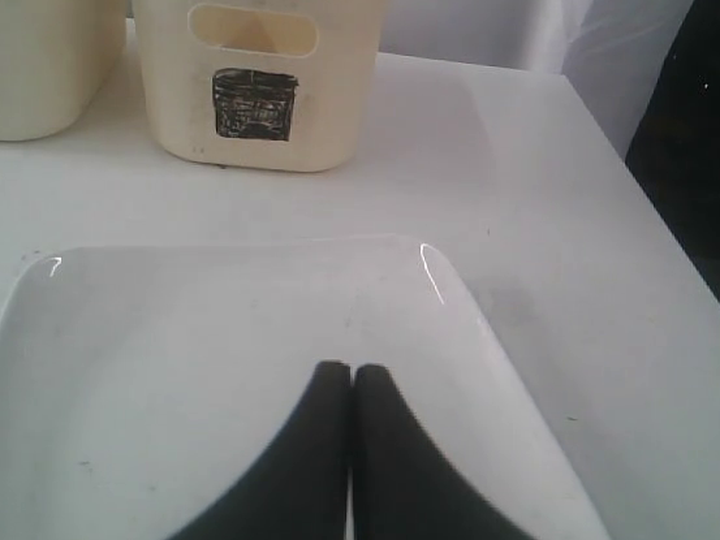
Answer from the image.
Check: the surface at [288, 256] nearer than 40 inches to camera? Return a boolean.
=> True
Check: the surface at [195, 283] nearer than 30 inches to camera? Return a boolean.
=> True
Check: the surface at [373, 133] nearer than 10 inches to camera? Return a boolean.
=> False
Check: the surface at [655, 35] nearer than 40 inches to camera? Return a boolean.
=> True
